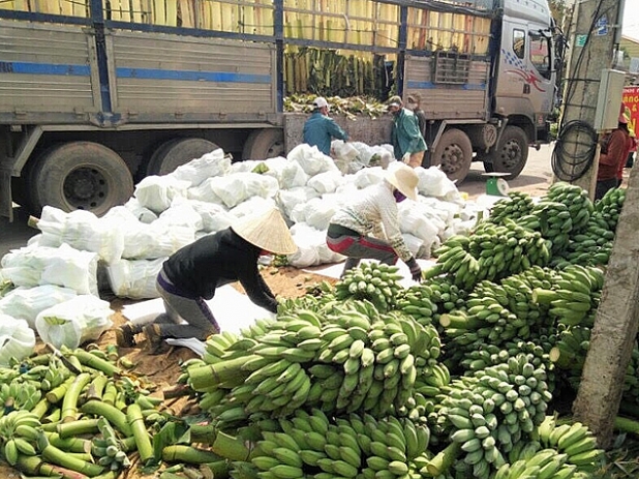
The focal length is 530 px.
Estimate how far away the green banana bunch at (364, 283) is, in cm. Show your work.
Endpoints: (340, 277), (400, 293)
True size ≈ 34.6 cm
Size in the image = sqrt((400 - 340)^2 + (293 - 277)^2) = 62 px
Depth = focal length * true size / size in the image = 530 * 34.6 / 62 = 295.8 cm
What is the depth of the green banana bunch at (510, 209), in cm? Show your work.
Endpoints: (487, 220), (532, 197)
True size ≈ 32.8 cm
Size in the image = sqrt((532 - 487)^2 + (220 - 197)^2) = 51 px
Depth = focal length * true size / size in the image = 530 * 32.8 / 51 = 340.9 cm
